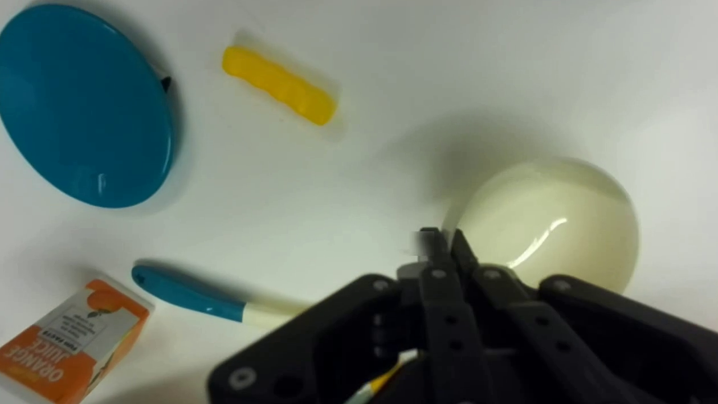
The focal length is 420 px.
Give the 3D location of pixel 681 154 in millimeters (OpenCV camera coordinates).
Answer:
(132, -20, 171)

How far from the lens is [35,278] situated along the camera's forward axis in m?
0.271

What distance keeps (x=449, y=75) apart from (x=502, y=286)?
9.5 cm

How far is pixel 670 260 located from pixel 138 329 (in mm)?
287

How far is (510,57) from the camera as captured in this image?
0.168 meters

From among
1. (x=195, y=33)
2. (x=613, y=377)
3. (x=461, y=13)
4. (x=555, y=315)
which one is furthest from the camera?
(x=195, y=33)

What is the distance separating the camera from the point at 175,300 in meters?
0.243

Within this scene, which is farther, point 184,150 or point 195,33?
point 184,150

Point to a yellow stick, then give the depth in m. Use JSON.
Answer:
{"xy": [280, 84], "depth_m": 0.182}

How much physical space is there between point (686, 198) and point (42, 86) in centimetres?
30.0

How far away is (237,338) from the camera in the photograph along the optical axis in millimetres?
260

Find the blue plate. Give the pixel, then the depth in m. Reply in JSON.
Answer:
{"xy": [84, 105], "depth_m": 0.206}

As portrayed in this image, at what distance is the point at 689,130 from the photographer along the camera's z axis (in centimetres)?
16.7

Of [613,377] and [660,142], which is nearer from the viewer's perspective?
[613,377]

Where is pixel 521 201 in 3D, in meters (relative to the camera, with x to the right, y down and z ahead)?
(0.074, 0.000, 0.190)

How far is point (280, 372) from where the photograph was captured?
8.8 centimetres

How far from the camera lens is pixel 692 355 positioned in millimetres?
93

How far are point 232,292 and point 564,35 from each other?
211 millimetres

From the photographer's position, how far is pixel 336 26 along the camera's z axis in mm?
175

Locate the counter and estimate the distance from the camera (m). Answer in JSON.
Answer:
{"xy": [314, 191], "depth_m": 0.209}
